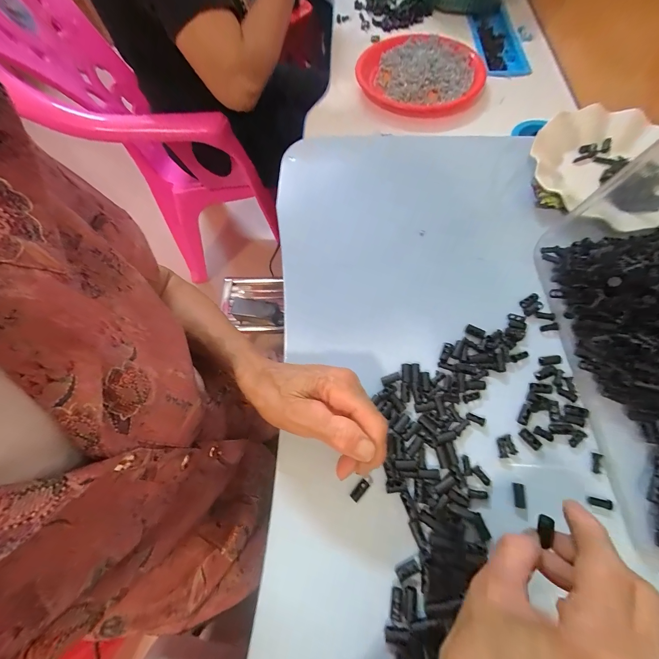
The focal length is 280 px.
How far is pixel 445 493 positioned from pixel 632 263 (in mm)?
271

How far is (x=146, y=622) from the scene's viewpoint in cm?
31.3

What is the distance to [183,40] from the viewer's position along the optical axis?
0.475m

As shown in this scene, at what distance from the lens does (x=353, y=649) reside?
207 millimetres

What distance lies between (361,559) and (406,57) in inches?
32.21

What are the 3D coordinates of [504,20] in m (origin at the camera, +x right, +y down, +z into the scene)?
(0.381, -0.672, 0.617)

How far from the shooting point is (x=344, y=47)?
0.592 m

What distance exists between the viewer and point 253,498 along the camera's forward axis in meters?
0.373

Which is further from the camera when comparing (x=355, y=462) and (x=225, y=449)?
(x=225, y=449)

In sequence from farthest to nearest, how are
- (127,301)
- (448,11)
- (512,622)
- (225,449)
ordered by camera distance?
(448,11), (225,449), (127,301), (512,622)

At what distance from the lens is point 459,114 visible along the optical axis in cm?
49.4

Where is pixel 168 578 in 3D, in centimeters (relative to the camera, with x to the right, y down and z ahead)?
(-17.5, 27.1, 30.9)

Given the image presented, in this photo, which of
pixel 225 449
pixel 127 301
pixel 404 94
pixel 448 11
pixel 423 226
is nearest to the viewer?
pixel 127 301

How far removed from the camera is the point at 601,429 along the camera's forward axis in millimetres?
249

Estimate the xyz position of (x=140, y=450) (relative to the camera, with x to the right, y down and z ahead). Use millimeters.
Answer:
(-120, 77, 181)

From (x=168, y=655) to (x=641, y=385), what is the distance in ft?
2.826

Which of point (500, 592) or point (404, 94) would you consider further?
point (404, 94)

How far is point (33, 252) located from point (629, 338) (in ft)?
1.392

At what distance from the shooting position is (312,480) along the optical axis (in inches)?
9.63

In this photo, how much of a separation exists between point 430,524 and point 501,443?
3.67 inches

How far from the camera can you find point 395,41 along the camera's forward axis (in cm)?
59.1

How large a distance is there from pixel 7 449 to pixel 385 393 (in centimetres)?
24.5

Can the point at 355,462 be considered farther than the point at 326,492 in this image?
No
